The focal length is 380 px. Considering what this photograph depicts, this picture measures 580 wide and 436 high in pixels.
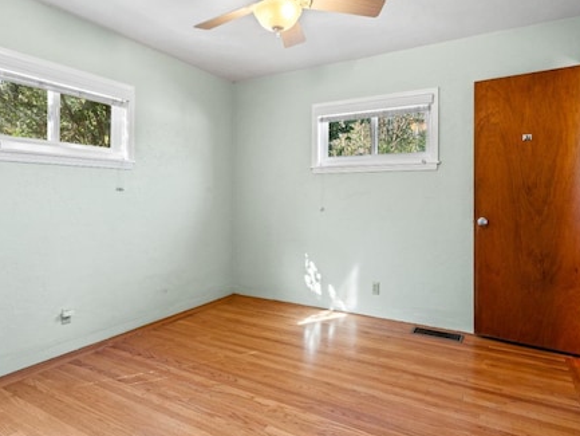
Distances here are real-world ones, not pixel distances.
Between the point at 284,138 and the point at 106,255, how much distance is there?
2.13 m

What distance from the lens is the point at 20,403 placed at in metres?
2.09

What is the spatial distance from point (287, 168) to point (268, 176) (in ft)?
0.83

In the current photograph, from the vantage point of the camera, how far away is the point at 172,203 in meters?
3.65

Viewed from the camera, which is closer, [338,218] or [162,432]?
[162,432]

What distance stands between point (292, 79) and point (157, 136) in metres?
1.55

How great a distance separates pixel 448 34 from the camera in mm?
3144

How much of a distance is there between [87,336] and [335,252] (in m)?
2.30

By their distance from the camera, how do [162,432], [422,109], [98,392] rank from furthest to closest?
[422,109] > [98,392] > [162,432]

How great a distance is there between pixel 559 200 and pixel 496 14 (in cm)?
142

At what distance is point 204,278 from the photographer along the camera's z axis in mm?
4074

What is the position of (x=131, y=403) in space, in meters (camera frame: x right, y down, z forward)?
(-0.88, 1.02, 2.13)

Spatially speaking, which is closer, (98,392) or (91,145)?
(98,392)

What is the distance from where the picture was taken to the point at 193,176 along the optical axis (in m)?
3.90

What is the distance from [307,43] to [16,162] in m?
2.41

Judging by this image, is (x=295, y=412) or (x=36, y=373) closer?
(x=295, y=412)

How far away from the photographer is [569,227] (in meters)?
2.80

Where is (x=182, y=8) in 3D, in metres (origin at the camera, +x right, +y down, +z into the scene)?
(-0.76, -1.47, 2.62)

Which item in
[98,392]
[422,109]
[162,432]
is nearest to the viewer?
[162,432]

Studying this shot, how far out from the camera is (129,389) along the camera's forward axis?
2276mm

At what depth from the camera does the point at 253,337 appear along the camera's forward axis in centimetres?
315

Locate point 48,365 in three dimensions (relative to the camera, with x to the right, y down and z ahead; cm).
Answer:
(-163, 99, 256)

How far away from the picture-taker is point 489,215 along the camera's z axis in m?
3.07
